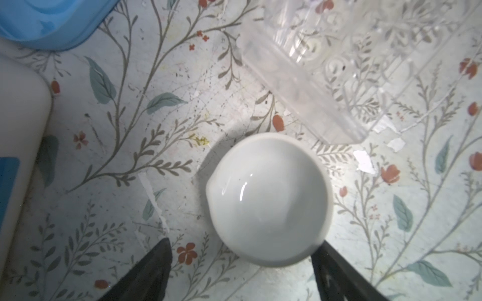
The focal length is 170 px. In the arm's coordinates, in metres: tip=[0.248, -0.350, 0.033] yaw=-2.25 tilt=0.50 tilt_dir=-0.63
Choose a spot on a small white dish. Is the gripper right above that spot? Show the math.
Small white dish: at (268, 187)
Where the gripper would land: (239, 248)
Offset right in the picture ~ 0.018 m
Offset up in the picture ~ 0.031 m
Picture right, in the arm's axes = (cos(yaw), sin(yaw)) = (cos(-2.25), sin(-2.25)) = (-0.628, -0.778)
Picture up, in the arm's axes = (-sin(yaw), cos(yaw)) = (0.778, -0.628)
Move = offset right * picture right + offset up * picture up = 0.018 * (-0.628, -0.778) + 0.031 * (0.778, -0.628) = (0.013, -0.033) m
New position = tip + move = (0.248, -0.350) + (0.013, -0.033) = (0.261, -0.383) m
Distance to move = sqrt(0.013**2 + (-0.033)**2) = 0.035 m
Lined up (within 0.02 m)? 0.035 >= 0.02, so no
